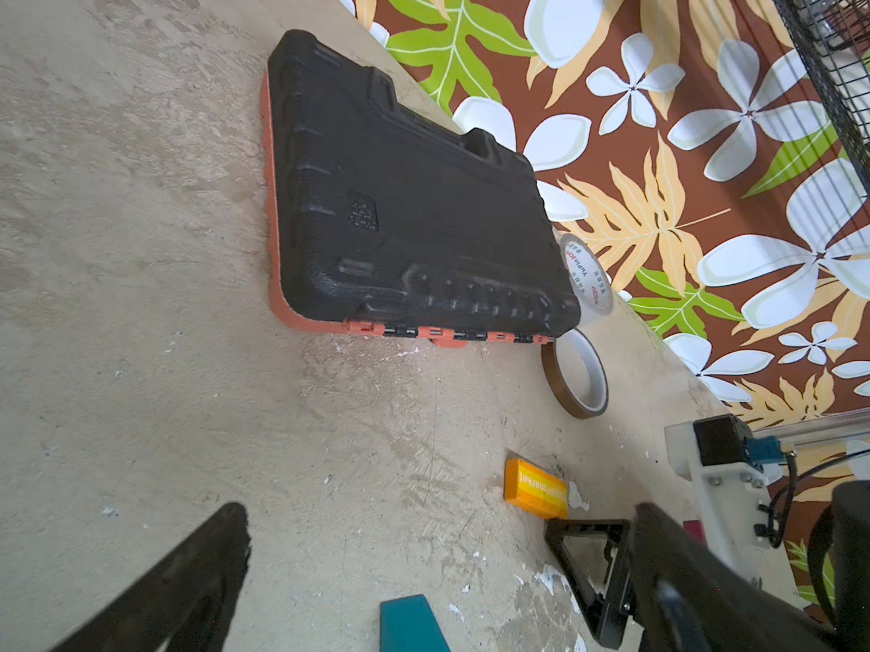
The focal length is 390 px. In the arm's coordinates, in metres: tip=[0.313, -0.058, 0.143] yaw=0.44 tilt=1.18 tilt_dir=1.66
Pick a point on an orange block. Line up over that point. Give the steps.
Orange block: pixel (533, 490)
Going straight down, the gripper lands at: (249, 560)
Offset right in the image ≈ 0.192 m
Offset up in the image ≈ 0.046 m
Image right, in the arm's axes = (cos(yaw), sin(yaw)) = (cos(0.44), sin(0.44)) = (0.905, 0.426)
Image up, in the arm's axes = (-sin(yaw), cos(yaw)) = (-0.426, 0.905)
Move = offset right × image right + offset up × image up = 0.192 × (0.905, 0.426) + 0.046 × (-0.426, 0.905) = (0.154, 0.123) m
Goal = tip + move = (0.313, -0.058) + (0.154, 0.123) = (0.467, 0.065) m
Distance to move = √(0.154² + 0.123²) = 0.197 m
Lined up before moving (within 0.02 m)? 0.197 ≥ 0.02, so no
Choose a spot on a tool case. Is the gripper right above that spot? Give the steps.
Tool case: pixel (413, 245)
Going straight down, the gripper lands at: (249, 560)
Offset right in the image ≈ 0.041 m
Offset up in the image ≈ 0.157 m
Image right, in the arm's axes = (cos(yaw), sin(yaw)) = (cos(0.44), sin(0.44)) = (0.905, 0.426)
Image up, in the arm's axes = (-sin(yaw), cos(yaw)) = (-0.426, 0.905)
Move = offset right × image right + offset up × image up = 0.041 × (0.905, 0.426) + 0.157 × (-0.426, 0.905) = (-0.030, 0.160) m
Goal = tip + move = (0.313, -0.058) + (-0.030, 0.160) = (0.283, 0.102) m
Distance to move = √((-0.030)² + 0.160²) = 0.163 m
Lined up (within 0.02 m)? 0.163 ≥ 0.02, so no
